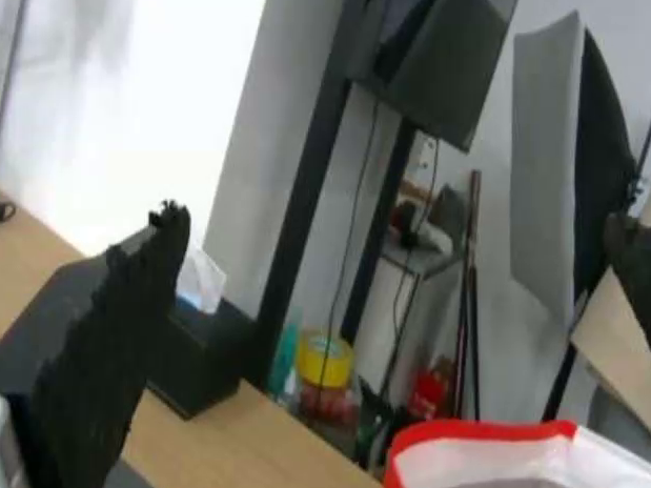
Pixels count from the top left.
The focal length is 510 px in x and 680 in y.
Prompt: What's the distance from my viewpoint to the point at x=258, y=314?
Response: 99.9 cm

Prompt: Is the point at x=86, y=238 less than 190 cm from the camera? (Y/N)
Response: Y

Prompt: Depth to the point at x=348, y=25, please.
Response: 89.3 cm

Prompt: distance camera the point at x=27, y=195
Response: 107.0 cm

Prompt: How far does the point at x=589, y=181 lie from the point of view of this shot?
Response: 151.6 cm

